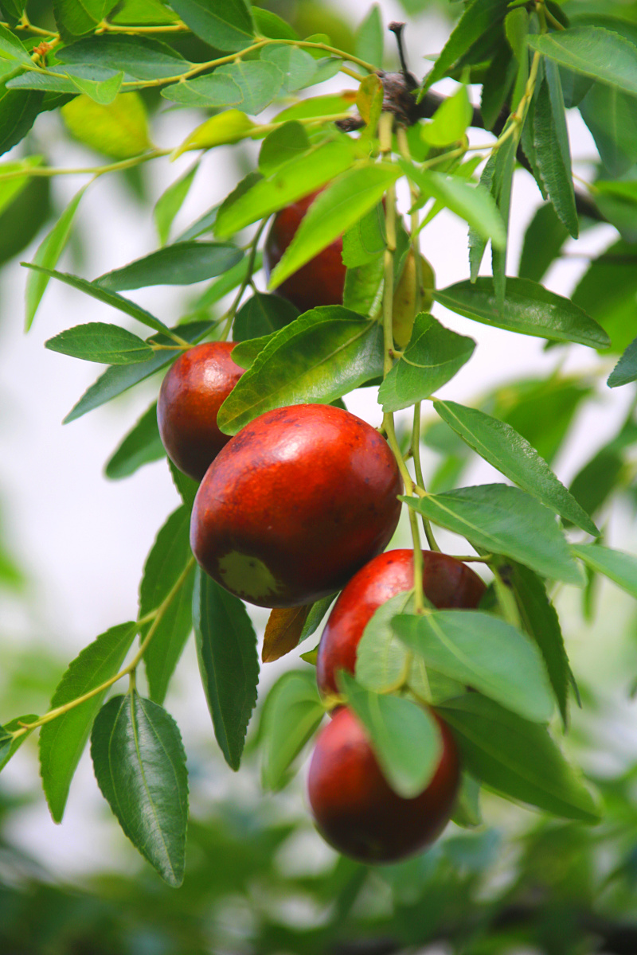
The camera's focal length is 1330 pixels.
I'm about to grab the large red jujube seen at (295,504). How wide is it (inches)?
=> 1 inch or so.
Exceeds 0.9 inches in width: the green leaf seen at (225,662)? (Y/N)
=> N
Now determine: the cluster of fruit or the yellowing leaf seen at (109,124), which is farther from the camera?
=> That would be the yellowing leaf.
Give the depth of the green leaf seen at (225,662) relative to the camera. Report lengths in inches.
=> I'd estimate 9 inches.
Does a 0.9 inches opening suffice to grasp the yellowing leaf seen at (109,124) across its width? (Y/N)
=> Y
